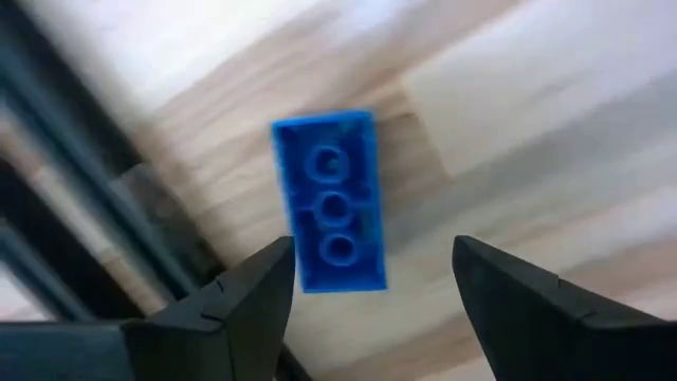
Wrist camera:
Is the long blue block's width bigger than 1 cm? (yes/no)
Yes

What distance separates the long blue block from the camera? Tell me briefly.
Looks like 12.6 cm.

